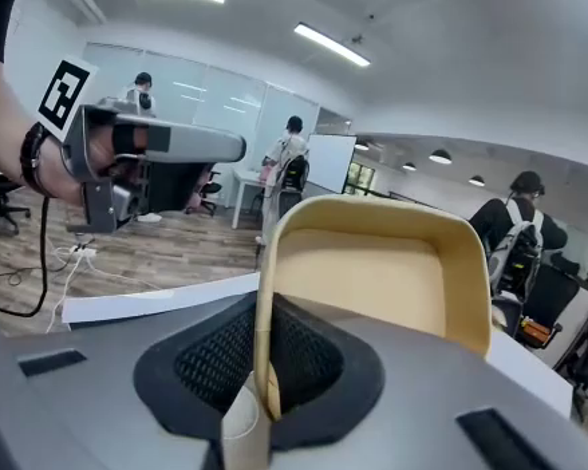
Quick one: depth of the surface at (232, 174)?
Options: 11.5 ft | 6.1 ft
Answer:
11.5 ft
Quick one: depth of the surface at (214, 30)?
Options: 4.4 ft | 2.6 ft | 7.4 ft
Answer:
7.4 ft
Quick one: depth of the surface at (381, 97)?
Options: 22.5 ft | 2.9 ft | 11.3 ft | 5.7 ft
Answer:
11.3 ft
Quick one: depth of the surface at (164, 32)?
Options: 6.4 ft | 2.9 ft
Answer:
6.4 ft
